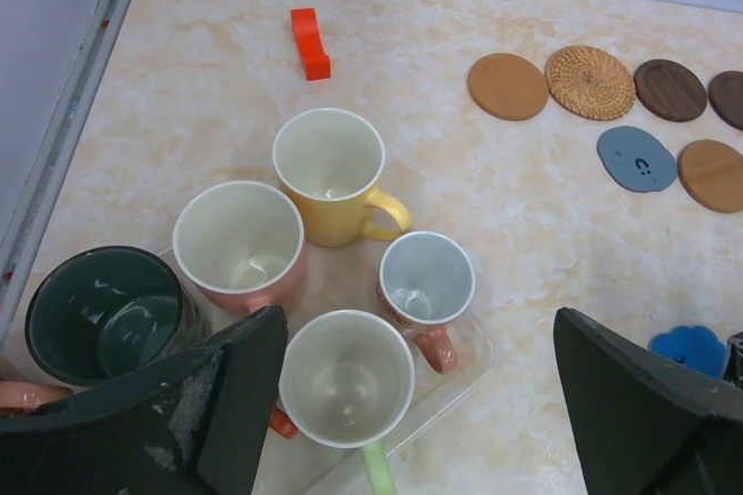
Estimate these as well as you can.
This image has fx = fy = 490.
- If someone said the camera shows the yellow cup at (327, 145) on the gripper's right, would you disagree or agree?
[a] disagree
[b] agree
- a
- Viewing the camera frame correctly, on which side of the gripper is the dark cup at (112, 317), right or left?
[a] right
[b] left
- b
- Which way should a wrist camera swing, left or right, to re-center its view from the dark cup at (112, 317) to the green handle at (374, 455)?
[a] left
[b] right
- b
